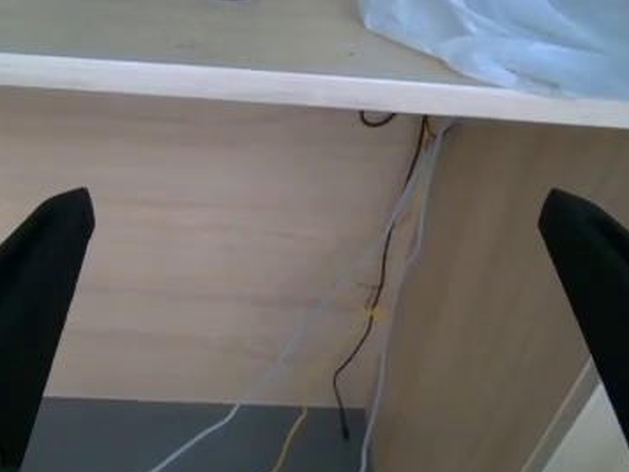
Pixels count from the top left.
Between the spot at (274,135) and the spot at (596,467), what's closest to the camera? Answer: spot at (596,467)
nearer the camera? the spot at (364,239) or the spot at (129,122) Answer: spot at (129,122)
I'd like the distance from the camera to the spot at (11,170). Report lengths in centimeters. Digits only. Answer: 84.9
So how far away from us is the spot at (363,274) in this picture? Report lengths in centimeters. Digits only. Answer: 101.3
